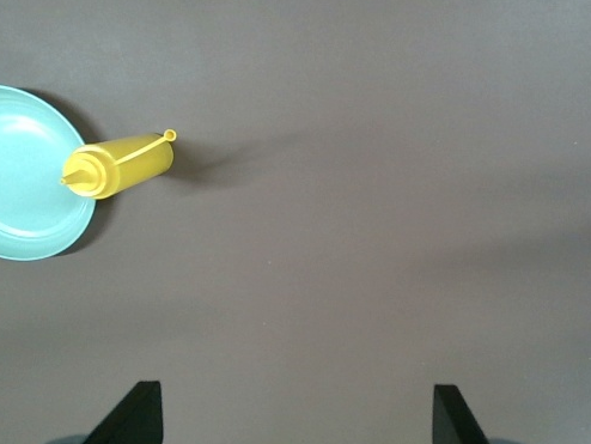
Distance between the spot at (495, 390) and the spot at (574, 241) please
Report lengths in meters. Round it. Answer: 0.22 m
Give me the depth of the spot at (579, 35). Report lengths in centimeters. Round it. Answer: 47 cm
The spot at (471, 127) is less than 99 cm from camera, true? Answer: Yep
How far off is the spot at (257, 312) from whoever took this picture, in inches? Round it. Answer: 23 in
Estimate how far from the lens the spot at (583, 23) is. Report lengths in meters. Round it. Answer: 0.47 m
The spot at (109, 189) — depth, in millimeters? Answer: 413 mm
